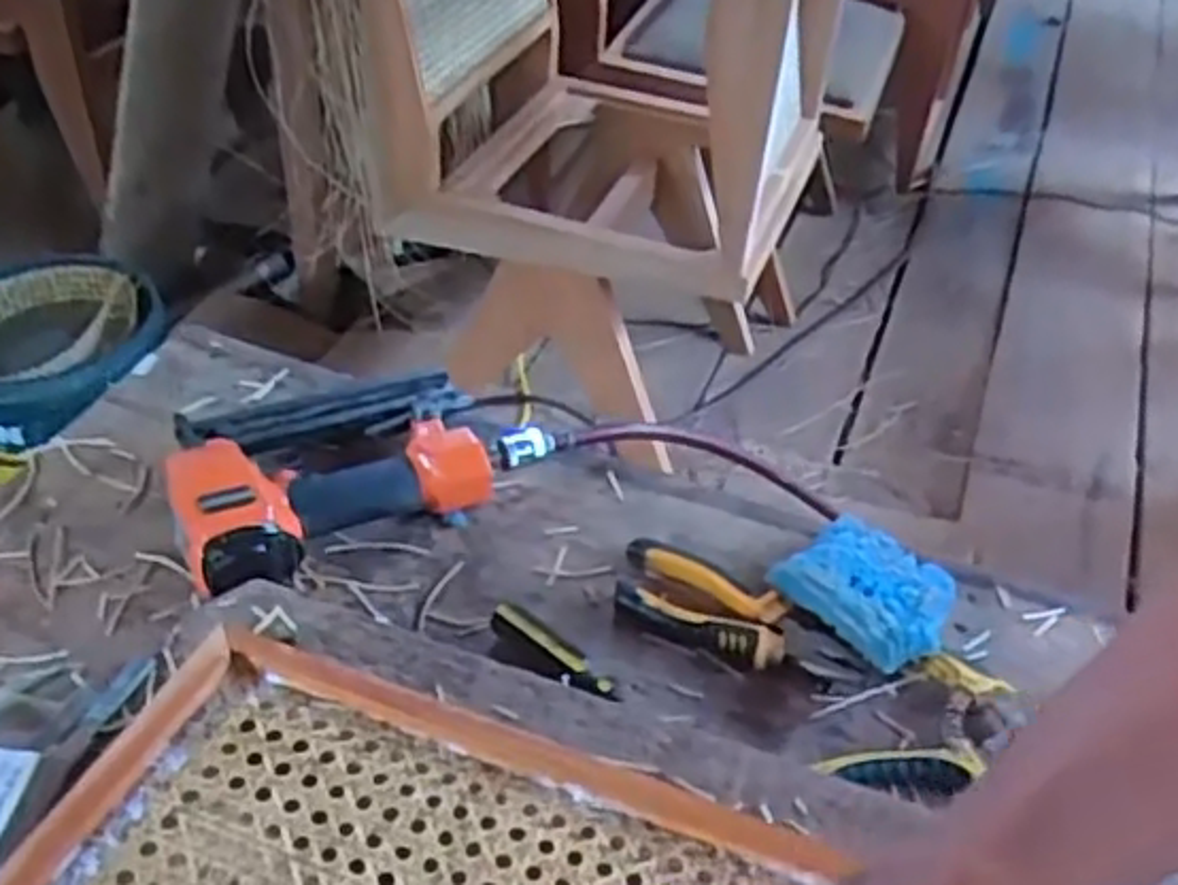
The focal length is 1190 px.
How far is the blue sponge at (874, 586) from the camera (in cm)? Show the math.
Endpoints: (805, 546), (939, 650)
Physical span: about 10.4 cm
Apparent span = sqrt((939 - 805)^2 + (650 - 546)^2) = 170 px
Depth = focal length * physical span / apparent span = 1190 * 10.4 / 170 = 72.8 cm
